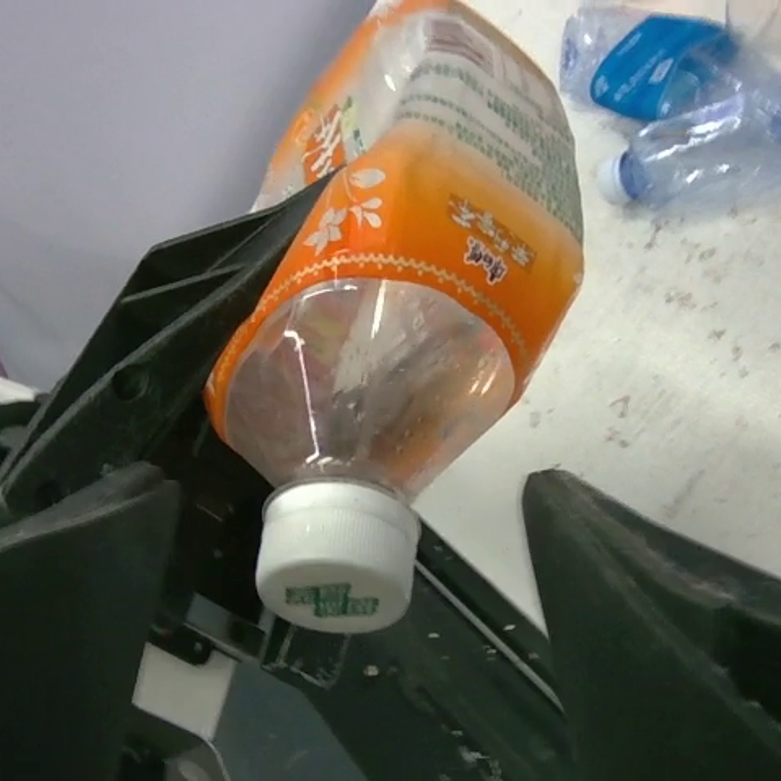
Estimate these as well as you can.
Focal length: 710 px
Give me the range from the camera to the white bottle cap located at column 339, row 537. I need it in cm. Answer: Roughly 12.7 cm
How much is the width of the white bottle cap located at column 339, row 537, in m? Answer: Roughly 0.029 m
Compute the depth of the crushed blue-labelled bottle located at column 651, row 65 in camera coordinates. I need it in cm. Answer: Roughly 47.1 cm
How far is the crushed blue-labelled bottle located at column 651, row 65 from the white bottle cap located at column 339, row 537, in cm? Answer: Roughly 46.7 cm
